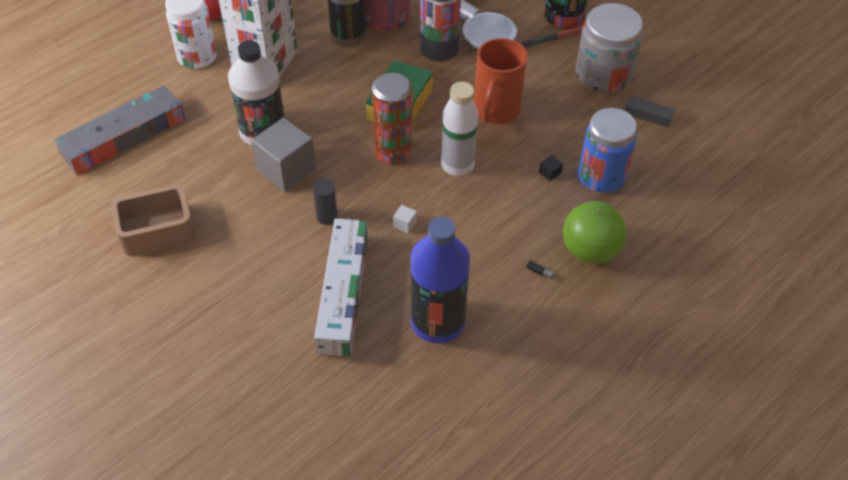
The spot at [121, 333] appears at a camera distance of 1.2 m.
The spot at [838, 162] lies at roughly 1.4 m from the camera.
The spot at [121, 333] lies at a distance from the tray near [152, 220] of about 0.2 m.
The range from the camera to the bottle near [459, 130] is 1.3 m.
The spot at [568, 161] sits 1.4 m from the camera.
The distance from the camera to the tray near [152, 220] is 1.3 m.
